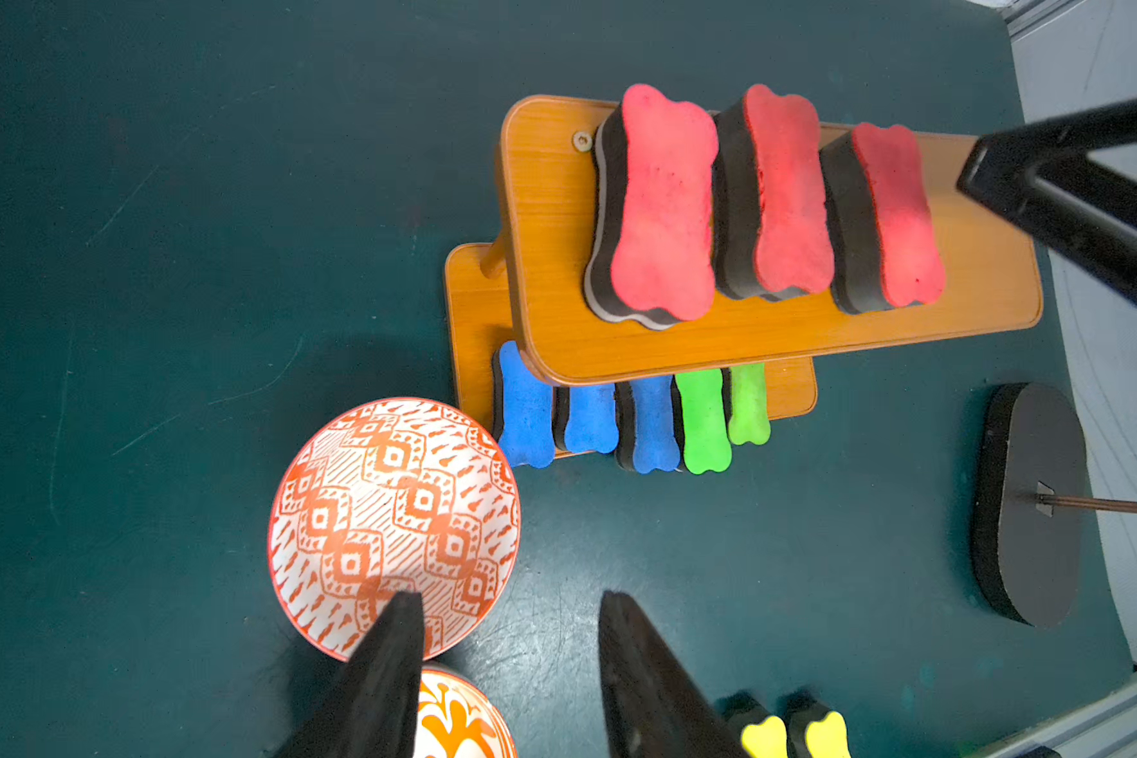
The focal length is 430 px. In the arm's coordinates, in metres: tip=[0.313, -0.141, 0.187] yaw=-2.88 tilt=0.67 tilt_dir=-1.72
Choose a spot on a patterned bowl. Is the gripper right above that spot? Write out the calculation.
Patterned bowl: at (397, 500)
Where the gripper would land: (427, 507)
Offset right in the image ≈ -0.016 m
Offset up in the image ≈ 0.004 m
Image right, in the arm's axes = (cos(yaw), sin(yaw)) = (cos(-2.88), sin(-2.88)) = (-0.966, -0.259)
Image up, in the arm's axes = (-sin(yaw), cos(yaw)) = (0.259, -0.966)
Move = offset right * image right + offset up * image up = -0.016 * (-0.966, -0.259) + 0.004 * (0.259, -0.966) = (0.016, 0.000) m
Target = tip + move = (0.313, -0.141) + (0.016, 0.000) = (0.329, -0.141) m
Length of the move = sqrt(0.016^2 + 0.000^2) = 0.016 m
Lined up (within 0.02 m)? 0.016 < 0.02, so yes
